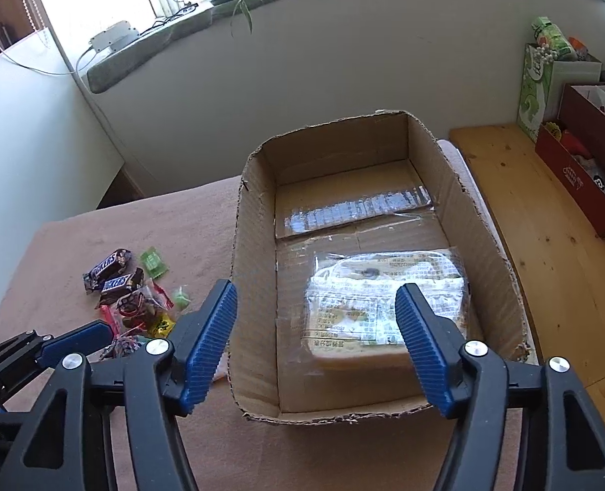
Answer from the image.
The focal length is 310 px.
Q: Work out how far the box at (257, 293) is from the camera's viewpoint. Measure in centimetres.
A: 23.4
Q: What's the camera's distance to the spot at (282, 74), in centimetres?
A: 62.0
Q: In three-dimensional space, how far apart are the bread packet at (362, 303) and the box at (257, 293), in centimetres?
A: 8.2
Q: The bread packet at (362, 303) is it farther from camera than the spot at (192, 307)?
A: no
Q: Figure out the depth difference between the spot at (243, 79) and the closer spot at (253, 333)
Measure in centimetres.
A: 42.3
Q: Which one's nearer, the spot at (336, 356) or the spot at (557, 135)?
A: spot at (336, 356)
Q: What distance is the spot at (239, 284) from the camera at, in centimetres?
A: 21.3
